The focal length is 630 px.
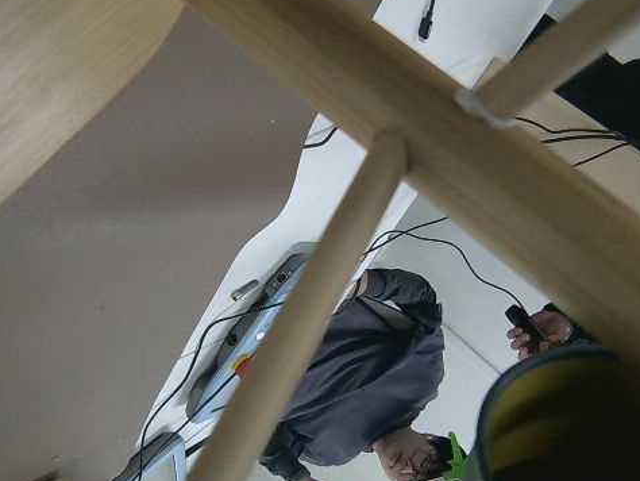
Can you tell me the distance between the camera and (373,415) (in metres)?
1.72

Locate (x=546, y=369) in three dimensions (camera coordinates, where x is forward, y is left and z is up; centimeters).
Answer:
(13.5, -4.9, -2.8)

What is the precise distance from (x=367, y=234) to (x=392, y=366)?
5.264ft

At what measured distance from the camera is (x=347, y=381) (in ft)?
5.47

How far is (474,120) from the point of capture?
0.427 ft

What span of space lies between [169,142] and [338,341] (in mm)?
1397

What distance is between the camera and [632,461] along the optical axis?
14.4 cm

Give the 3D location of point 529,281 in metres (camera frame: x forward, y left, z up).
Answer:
(0.130, -0.044, -0.009)

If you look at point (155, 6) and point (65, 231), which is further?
point (65, 231)

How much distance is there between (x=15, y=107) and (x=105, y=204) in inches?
3.44

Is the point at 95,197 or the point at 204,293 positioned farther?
the point at 204,293

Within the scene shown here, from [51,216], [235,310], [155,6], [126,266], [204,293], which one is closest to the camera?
[155,6]

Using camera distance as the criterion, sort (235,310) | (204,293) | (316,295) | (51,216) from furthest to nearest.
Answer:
1. (235,310)
2. (204,293)
3. (51,216)
4. (316,295)

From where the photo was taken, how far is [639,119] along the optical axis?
1.12 metres

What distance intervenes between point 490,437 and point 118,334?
0.945 ft

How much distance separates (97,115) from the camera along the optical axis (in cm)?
24.6

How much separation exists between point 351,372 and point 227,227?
1.33 m

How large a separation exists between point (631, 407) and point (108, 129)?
211mm

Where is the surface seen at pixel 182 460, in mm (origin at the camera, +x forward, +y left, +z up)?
(981, 217, -347)

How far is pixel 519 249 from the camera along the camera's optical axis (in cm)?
12.6

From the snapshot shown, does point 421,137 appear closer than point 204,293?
Yes

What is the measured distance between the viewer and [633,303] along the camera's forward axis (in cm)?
11.5

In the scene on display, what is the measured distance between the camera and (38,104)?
8.24 inches
